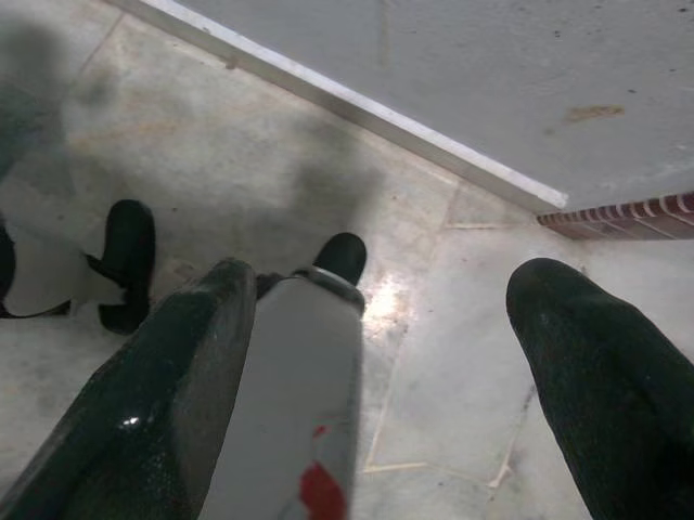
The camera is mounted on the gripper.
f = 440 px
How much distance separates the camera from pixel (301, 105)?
610 millimeters

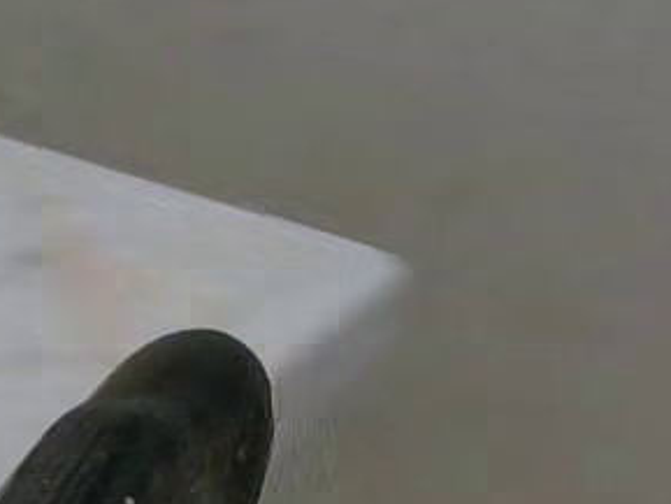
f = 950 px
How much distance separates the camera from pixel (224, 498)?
89 millimeters

